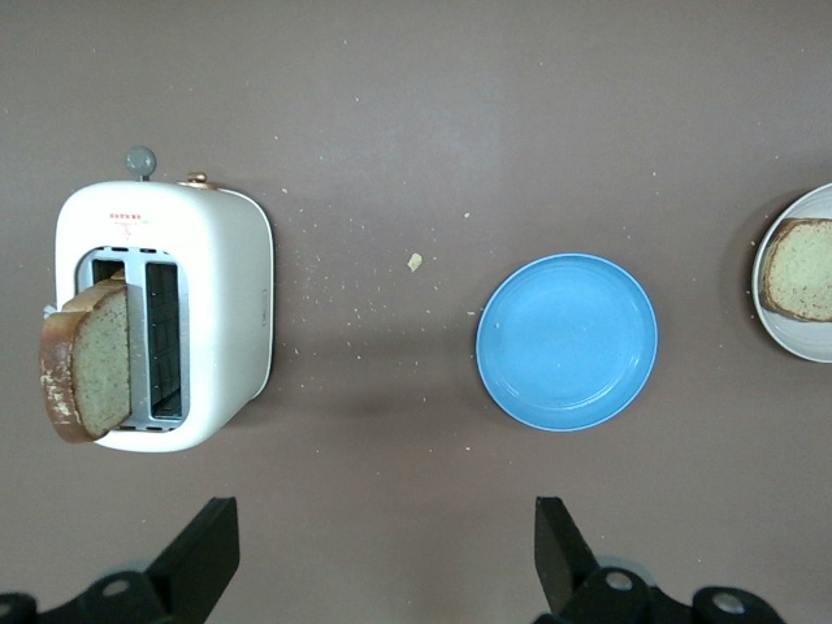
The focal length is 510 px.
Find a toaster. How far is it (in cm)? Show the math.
Pixel: (191, 246)
Opposite edges: (164, 183), (164, 450)
Apparent size = 450 − 183 = 267 px
Actual size ≈ 21.5 cm
Distance from the camera = focal length × actual size / apparent size = 510 × 21.5 / 267 = 41.1 cm
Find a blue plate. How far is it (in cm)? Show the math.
Pixel: (567, 337)
Opposite edges: (477, 342), (657, 342)
Apparent size = 657 − 477 = 180 px
Actual size ≈ 19.6 cm
Distance from the camera = focal length × actual size / apparent size = 510 × 19.6 / 180 = 55.5 cm
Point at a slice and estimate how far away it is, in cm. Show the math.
Pixel: (85, 351)
Opposite edges: (82, 291), (87, 441)
Apparent size = √((87 − 82)² + (441 − 291)²) = 150 px
Actual size ≈ 10.6 cm
Distance from the camera = focal length × actual size / apparent size = 510 × 10.6 / 150 = 36.0 cm
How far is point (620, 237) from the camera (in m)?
0.551
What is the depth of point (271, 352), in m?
0.562
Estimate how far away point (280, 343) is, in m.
0.567
